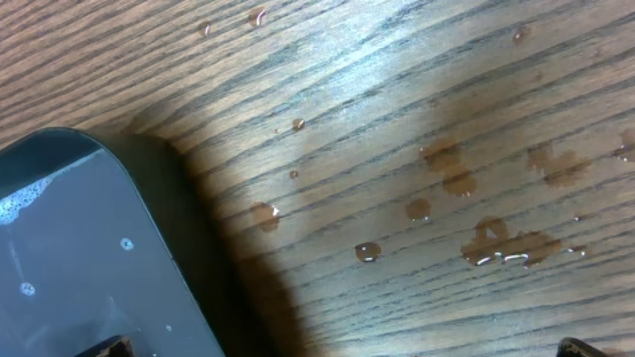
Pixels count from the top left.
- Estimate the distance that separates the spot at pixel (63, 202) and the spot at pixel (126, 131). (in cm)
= 4.3
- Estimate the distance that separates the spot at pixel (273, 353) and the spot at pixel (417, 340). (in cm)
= 6.4
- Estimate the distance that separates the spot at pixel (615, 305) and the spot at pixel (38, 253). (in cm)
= 24.4
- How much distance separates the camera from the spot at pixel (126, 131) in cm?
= 18.3
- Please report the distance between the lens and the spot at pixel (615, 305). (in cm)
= 15.5
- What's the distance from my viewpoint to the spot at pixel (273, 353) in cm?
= 18.9
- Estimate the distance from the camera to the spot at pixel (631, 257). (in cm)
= 15.0
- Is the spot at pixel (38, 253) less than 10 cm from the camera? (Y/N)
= N.
